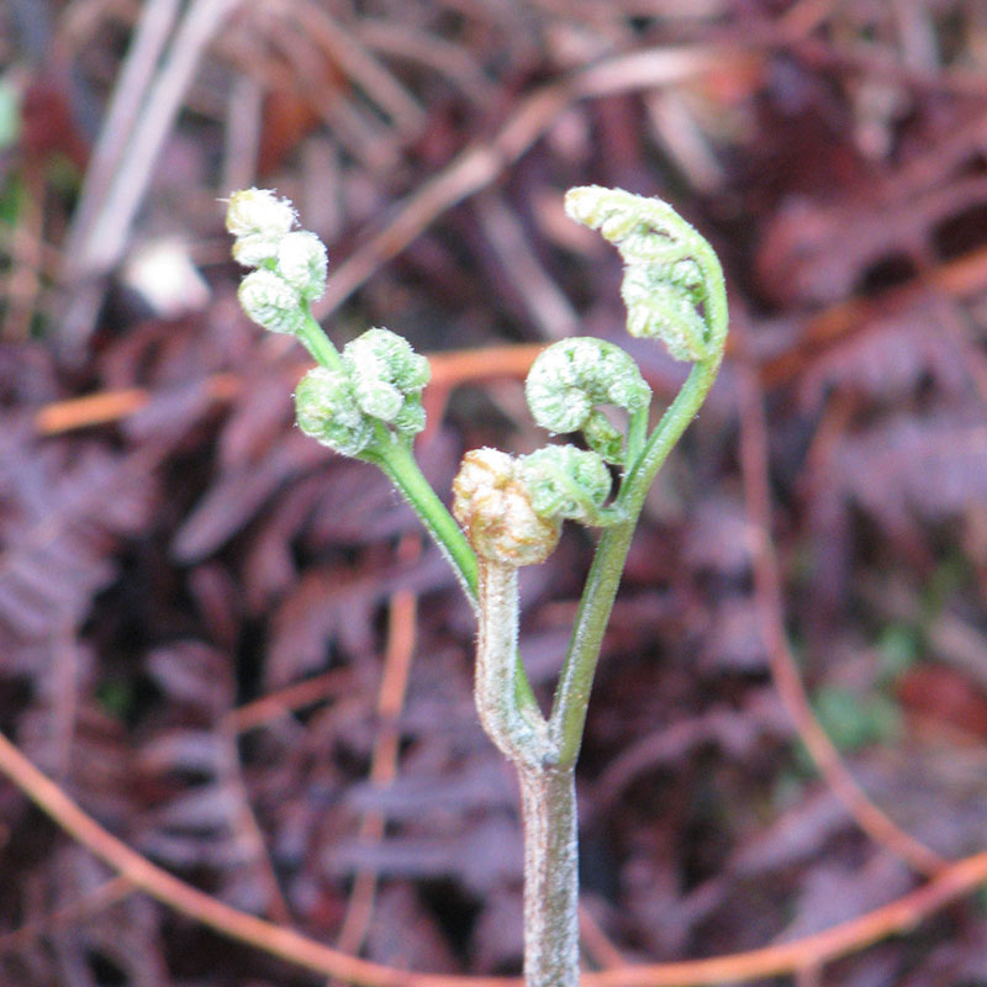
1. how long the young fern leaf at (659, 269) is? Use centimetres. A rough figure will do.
About 3 centimetres.
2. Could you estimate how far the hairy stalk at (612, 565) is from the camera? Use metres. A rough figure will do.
About 0.26 metres.
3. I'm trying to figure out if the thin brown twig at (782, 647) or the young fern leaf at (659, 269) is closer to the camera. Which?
The young fern leaf.
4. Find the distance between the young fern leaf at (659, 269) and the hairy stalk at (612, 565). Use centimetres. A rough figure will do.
About 4 centimetres.
